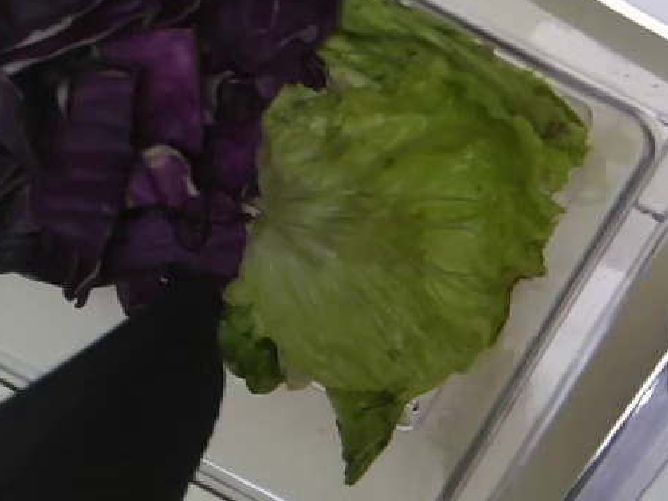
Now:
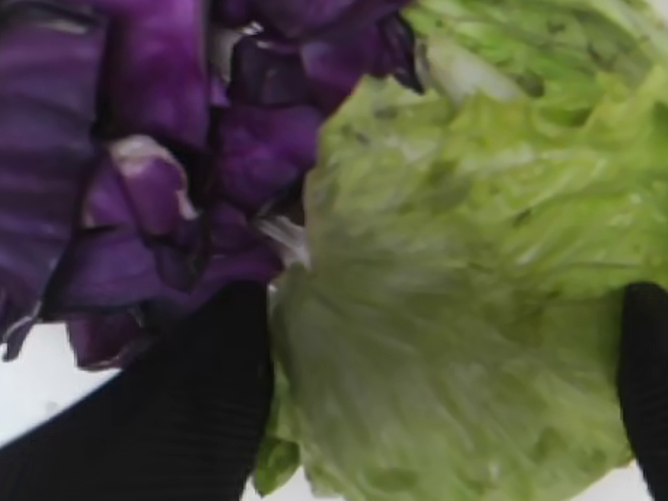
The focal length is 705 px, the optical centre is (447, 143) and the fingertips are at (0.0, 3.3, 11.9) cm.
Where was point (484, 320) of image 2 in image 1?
[375, 232]
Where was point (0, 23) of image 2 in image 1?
[76, 74]
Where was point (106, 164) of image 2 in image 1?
[139, 163]
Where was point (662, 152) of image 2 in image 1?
[467, 114]
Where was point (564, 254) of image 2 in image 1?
[422, 189]
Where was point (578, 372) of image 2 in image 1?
[452, 278]
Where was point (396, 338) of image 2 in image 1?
[320, 247]
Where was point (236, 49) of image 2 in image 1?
[219, 87]
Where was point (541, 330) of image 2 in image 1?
[421, 246]
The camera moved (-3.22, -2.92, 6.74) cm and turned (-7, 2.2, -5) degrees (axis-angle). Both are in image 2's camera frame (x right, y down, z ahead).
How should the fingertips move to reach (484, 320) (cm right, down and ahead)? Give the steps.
Same point in image 1: (375, 232)
Lens distortion: small
With the camera's turn undone = (375, 232) rotated by (7, -2.2, 5) degrees = (344, 138)
Shift in y = 138 - 320 = -182 px
Pixels from centre = 138 - 143 = -5 px
Depth = (focal length * move down - pixels from centre * move ahead) / shift = (705 * (-2.92) - (-5) * 6.74) / (-182) = (-2058.6 - (-33.7)) / (-182) = -2024.9 / (-182) = 11.1 cm
Right of the camera = (x - centre x) * depth / focal length = (484 - 447) * 11.1 / 705 = 0.6 cm
Down from the camera = (y - centre y) * depth / focal length = (320 - 143) * 11.1 / 705 = 2.8 cm
From the fingertips = (right, down, depth) - fingertips = (0.6, 2.8, 11.1) - (0.0, 3.3, 11.9) = (0.6, -0.5, -0.8) cm
Between the fingers? yes
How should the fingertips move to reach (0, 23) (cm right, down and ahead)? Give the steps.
Same point in image 1: (76, 74)
Lens distortion: small
With the camera's turn undone = (76, 74) rotated by (7, -2.2, 5) degrees = (43, -52)
Shift in y = -52 - 23 = -75 px
Pixels from centre = -52 - 143 = -195 px
Depth = (focal length * move down - pixels from centre * move ahead) / shift = (705 * (-2.92) - (-195) * 6.74) / (-75) = (-2058.6 - (-1314.3)) / (-75) = -744.3 / (-75) = 9.9 cm
Right of the camera = (x - centre x) * depth / focal length = (0 - 447) * 9.9 / 705 = -6.3 cm
Down from the camera = (y - centre y) * depth / focal length = (23 - 143) * 9.9 / 705 = -1.7 cm
From the fingertips = (right, down, depth) - fingertips = (-6.3, -1.7, 9.9) - (0.0, 3.3, 11.9) = (-6.3, -5.0, -2.0) cm
Between the fingers? no
